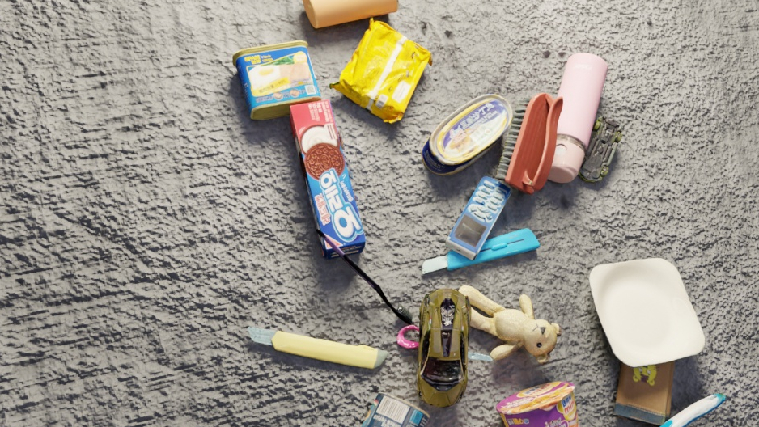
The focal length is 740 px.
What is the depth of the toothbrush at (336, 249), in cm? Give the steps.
Edges: (316, 229), (412, 324)
Physical size across the line of sight: about 17.9 cm
Size in the image = sqrt((412 - 316)^2 + (324 - 229)^2) = 135 px
Depth = focal length * physical size / size in the image = 740 * 17.9 / 135 = 98.1 cm
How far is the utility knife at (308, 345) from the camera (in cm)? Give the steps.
Edges: (250, 337), (384, 360)
Physical size across the line of sight: about 17.8 cm
Size in the image = sqrt((384 - 250)^2 + (360 - 337)^2) = 136 px
Depth = focal length * physical size / size in the image = 740 * 17.8 / 136 = 96.9 cm
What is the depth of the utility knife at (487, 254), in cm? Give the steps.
Edges: (421, 266), (536, 237)
Physical size across the line of sight: about 17.0 cm
Size in the image = sqrt((536 - 421)^2 + (266 - 237)^2) = 119 px
Depth = focal length * physical size / size in the image = 740 * 17.0 / 119 = 105.7 cm
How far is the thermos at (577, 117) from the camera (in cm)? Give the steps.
Edges: (588, 53), (559, 183)
Physical size across the line of sight: about 20.4 cm
Size in the image = sqrt((588 - 559)^2 + (183 - 53)^2) = 133 px
Depth = focal length * physical size / size in the image = 740 * 20.4 / 133 = 113.5 cm
